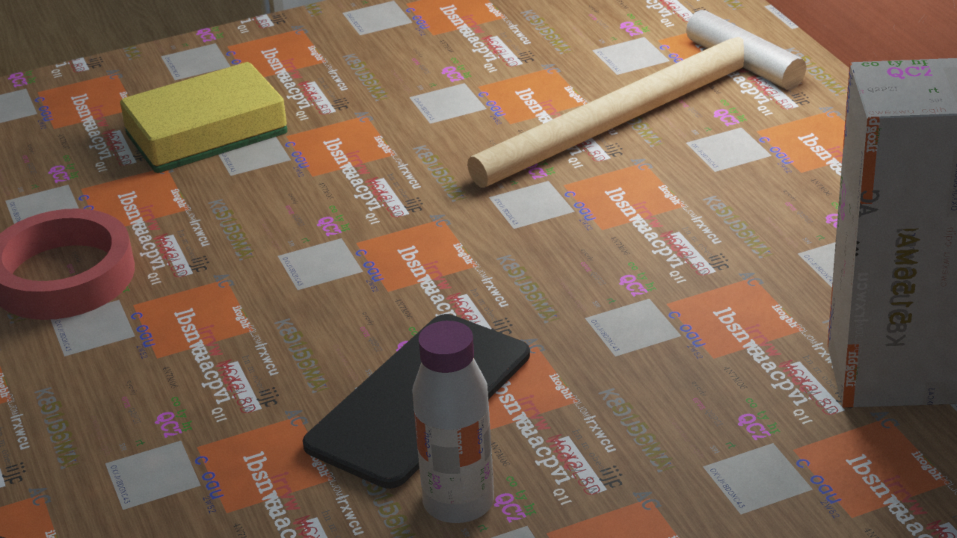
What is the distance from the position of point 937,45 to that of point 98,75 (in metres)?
0.677

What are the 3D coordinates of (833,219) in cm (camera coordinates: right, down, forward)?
(25.1, -3.5, 127.4)

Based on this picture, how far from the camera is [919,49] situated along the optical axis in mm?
1341

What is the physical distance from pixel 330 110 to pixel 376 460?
43.1 centimetres

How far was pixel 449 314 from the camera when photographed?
3.917 ft

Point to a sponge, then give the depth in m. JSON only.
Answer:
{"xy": [203, 116], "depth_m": 1.372}

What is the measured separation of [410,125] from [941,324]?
0.494 m

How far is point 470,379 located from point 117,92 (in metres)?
0.597

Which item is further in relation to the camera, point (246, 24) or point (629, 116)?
point (246, 24)

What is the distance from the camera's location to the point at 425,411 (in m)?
1.001

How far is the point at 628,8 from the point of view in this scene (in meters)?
1.546

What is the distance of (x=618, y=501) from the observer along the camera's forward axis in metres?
1.052

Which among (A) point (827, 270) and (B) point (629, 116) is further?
(B) point (629, 116)

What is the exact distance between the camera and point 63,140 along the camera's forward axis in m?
1.417

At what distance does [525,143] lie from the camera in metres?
1.333

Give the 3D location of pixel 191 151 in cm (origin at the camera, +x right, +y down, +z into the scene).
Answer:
(-21.9, -9.0, 137.3)

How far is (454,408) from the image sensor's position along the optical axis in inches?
39.17

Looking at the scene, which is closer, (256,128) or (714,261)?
(714,261)
